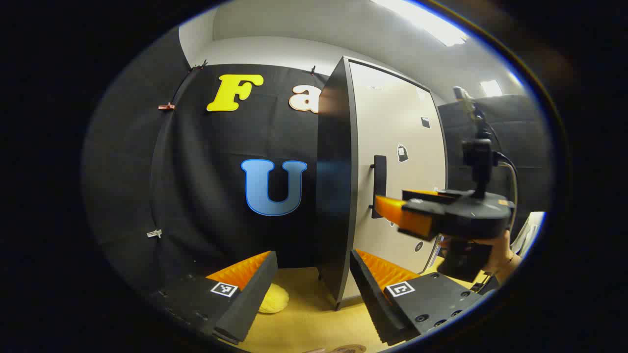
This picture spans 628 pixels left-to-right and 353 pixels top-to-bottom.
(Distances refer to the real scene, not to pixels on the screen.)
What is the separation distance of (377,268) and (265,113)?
871 mm

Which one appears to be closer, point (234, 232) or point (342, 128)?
point (342, 128)

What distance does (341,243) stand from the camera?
14.57 inches

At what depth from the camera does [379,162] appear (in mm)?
333

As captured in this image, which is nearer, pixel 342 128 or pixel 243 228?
pixel 342 128

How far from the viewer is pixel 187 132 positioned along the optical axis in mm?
602

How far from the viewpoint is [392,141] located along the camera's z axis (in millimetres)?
371

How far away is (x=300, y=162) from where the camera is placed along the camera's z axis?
2.653 ft

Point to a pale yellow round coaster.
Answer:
(274,298)

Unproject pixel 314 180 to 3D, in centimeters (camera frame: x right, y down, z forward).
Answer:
(0.5, 1.2, 82.8)

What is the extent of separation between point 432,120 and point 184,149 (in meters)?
1.123

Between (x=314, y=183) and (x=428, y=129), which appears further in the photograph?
(x=314, y=183)

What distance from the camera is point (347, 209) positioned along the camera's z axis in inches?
13.80

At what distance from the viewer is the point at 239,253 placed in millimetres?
683

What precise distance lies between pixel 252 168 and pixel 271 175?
0.104 m

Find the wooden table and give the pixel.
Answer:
[314,318]

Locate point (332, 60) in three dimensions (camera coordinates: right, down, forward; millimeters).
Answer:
(168, -1144, 975)

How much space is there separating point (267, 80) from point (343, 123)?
73.2 centimetres

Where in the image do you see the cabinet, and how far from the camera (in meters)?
(336, 196), 0.429 meters

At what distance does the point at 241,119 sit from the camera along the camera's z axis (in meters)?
0.707

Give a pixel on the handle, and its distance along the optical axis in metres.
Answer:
[379, 186], 0.332 metres
